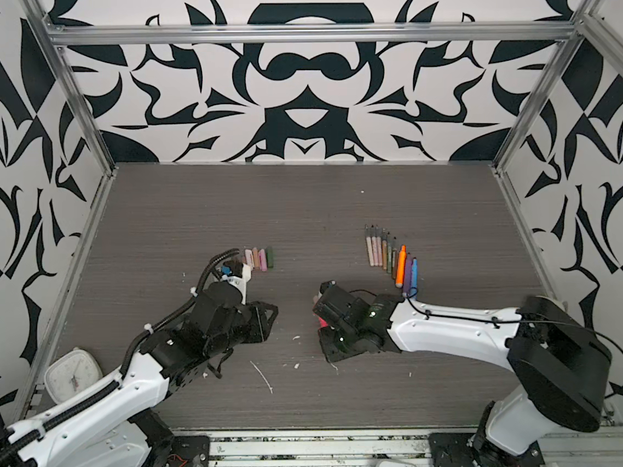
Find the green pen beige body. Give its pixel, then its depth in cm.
(368, 231), 107.9 cm
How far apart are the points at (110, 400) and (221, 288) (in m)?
0.21
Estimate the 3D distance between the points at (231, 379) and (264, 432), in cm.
12.2
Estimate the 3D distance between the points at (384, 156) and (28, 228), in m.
0.96
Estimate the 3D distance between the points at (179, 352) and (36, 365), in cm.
51.5
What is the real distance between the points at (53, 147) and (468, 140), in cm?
112.2
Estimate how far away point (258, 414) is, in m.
0.80
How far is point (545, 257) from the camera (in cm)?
108.9
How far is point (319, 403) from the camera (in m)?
0.82
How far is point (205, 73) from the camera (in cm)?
105.6
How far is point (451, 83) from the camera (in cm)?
107.8
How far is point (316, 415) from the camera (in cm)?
80.4
